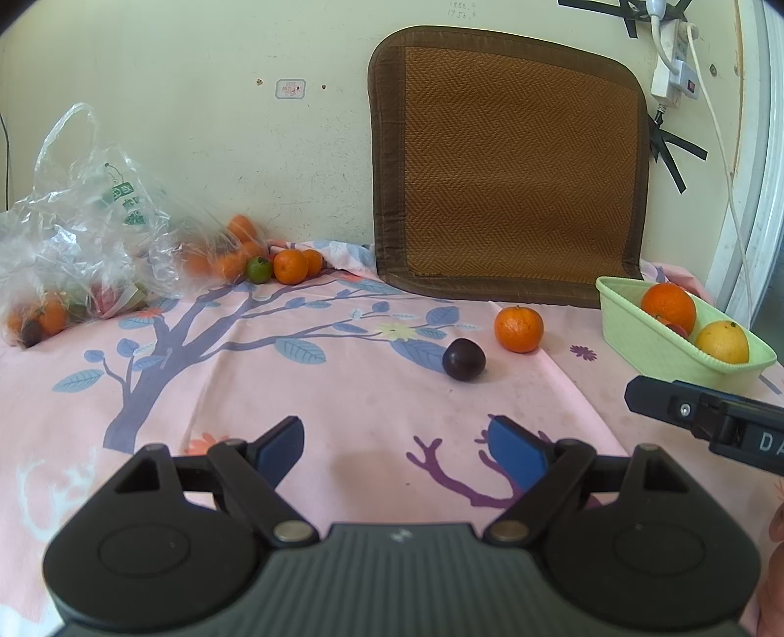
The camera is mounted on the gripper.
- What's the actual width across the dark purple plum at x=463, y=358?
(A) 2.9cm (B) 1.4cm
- (A) 2.9cm
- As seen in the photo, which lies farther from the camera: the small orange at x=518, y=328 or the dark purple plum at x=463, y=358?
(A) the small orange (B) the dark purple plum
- (A) the small orange
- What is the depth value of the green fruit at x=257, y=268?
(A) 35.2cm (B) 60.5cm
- (A) 35.2cm
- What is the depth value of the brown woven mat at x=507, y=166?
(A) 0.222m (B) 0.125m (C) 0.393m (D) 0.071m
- (C) 0.393m
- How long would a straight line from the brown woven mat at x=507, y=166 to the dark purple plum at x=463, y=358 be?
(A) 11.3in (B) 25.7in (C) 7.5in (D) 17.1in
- (A) 11.3in
